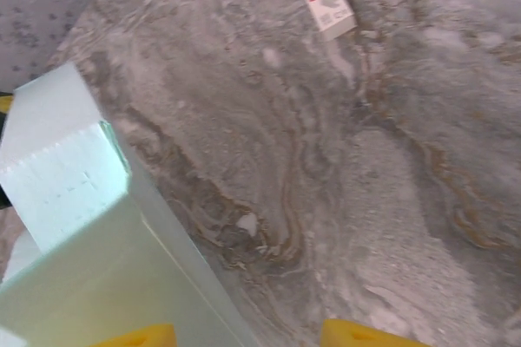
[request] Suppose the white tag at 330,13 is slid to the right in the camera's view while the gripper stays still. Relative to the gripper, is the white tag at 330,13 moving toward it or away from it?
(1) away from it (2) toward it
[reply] (1) away from it
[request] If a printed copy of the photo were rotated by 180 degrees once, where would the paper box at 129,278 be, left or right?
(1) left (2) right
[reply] (2) right
